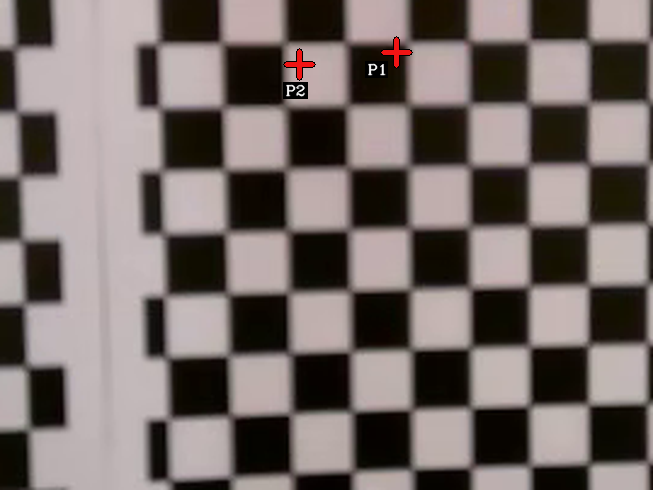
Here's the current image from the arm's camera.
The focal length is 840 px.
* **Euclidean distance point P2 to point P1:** 1.0 cm
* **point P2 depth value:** 8.9 cm
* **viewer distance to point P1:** 8.9 cm
